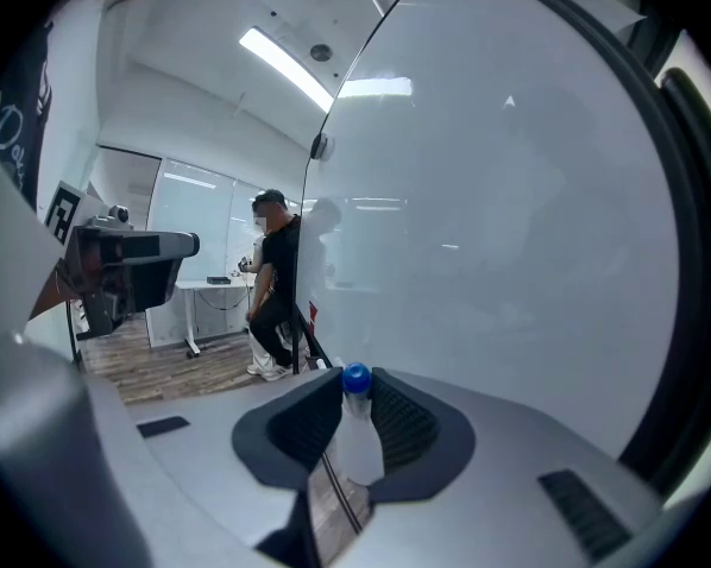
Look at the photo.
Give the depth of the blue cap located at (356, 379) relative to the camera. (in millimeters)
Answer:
Roughly 96 millimeters.
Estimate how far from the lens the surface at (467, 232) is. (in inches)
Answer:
Roughly 4.6 inches.
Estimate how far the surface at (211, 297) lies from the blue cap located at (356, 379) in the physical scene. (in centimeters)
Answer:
Roughly 267.2 centimeters.
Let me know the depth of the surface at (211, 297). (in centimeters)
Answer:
Roughly 197.8 centimeters.
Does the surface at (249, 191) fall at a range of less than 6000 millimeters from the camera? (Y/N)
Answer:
Y.
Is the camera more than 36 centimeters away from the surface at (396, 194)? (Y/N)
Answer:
N.
